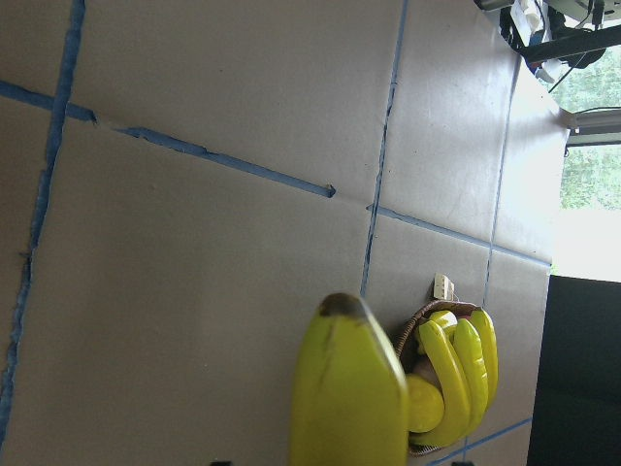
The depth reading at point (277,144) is 48 centimeters.
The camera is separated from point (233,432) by 46 centimeters.
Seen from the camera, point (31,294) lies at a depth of 32 centimeters.
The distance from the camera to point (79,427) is 35 centimeters.
